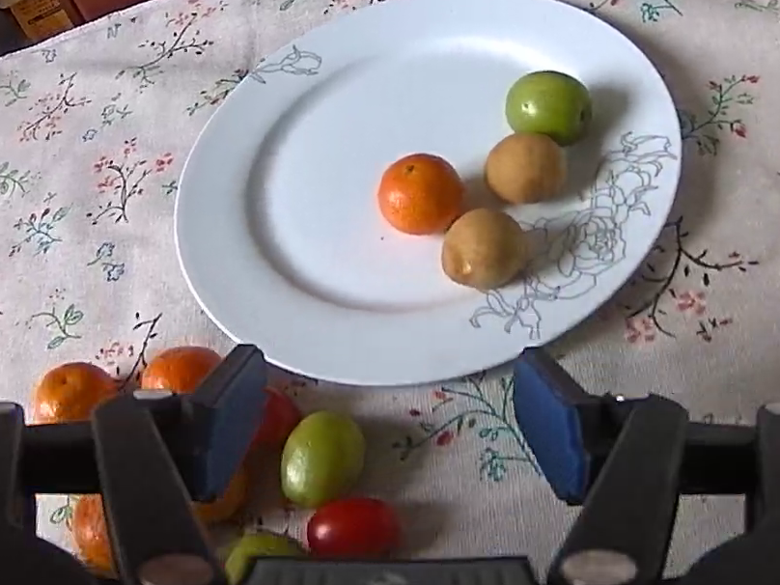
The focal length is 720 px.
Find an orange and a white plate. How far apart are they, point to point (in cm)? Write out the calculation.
Orange: pixel (420, 194), depth ≈ 25.1 cm
White plate: pixel (291, 260), depth ≈ 27.5 cm
Difference across the image ≈ 5.5 cm
Depth difference = 27.5 − 25.1 = 2.4 cm
Distance = √(difference across the image² + depth difference²) = √(5.5² + 2.4²) = 6.0 cm
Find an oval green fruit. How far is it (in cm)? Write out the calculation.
Location: (323, 452)
Edges: (282, 452), (362, 468)
Apparent size = √((362 − 282)² + (468 − 452)²) = 82 px
Real size ≈ 2.4 cm
Depth = focal length × real size ÷ apparent size = 720 × 2.4 ÷ 82 = 21.1 cm
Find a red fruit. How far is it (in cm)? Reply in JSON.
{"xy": [349, 525], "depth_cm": 18.9}
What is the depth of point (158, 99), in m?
0.378
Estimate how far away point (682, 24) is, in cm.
30.3
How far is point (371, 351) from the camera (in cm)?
23.2
